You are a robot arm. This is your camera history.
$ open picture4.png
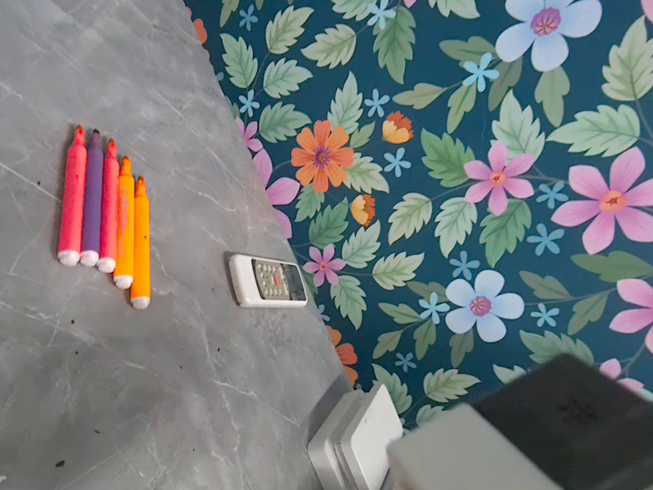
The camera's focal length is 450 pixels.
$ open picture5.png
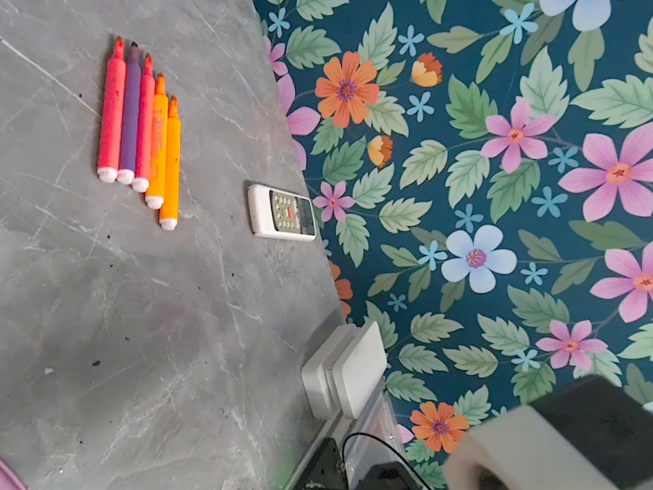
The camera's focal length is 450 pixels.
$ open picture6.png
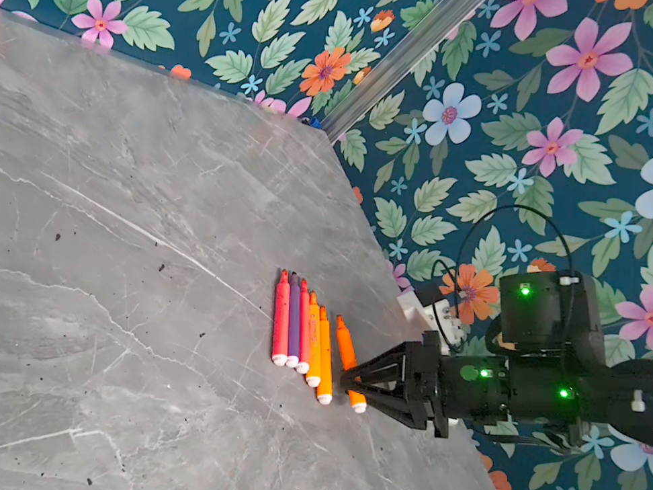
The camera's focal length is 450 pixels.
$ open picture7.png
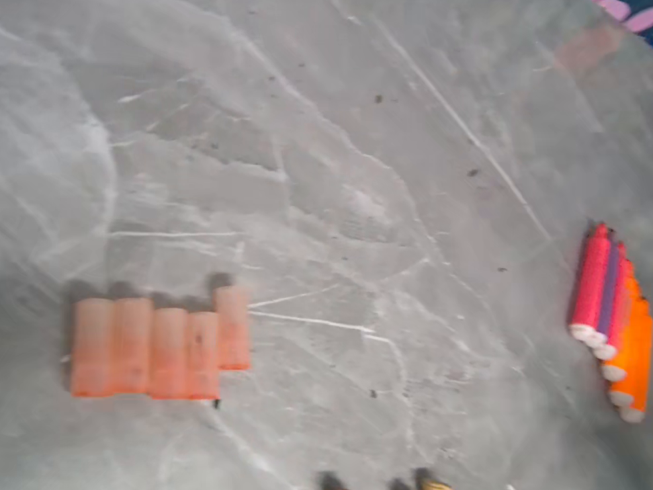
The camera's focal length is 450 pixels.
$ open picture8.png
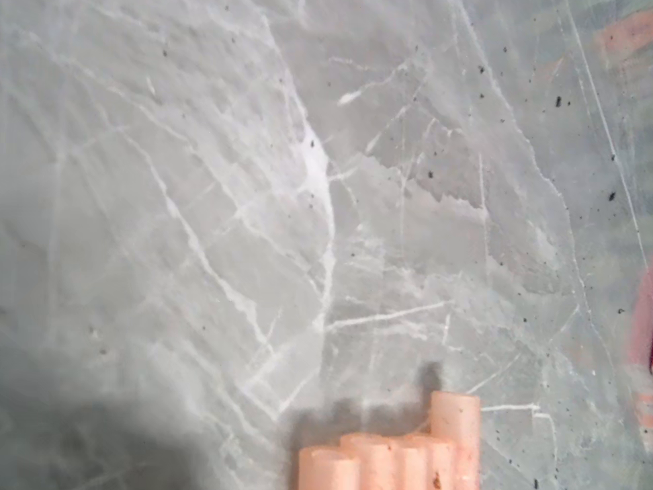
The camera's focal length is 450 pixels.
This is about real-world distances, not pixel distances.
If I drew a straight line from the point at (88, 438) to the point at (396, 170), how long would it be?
0.122m
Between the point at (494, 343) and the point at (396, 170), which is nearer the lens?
the point at (396, 170)
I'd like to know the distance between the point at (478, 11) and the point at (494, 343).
0.130m
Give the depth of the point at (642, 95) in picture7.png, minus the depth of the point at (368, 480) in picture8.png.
0.539m
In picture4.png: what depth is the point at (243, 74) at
0.677m
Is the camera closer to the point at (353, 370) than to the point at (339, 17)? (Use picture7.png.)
yes
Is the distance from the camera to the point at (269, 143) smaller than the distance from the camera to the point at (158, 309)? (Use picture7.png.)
no
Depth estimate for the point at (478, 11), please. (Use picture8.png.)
0.216m
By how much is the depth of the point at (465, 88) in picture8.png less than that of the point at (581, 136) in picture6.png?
0.508m
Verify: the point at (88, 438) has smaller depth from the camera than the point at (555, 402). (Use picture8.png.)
yes
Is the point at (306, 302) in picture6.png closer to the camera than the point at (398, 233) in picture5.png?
yes
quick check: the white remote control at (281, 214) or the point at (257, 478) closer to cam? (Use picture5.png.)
the point at (257, 478)
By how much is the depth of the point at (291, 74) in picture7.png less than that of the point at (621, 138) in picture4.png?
0.271m
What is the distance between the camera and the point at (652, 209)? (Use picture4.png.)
0.558m
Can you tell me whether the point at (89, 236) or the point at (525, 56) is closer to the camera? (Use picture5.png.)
the point at (89, 236)
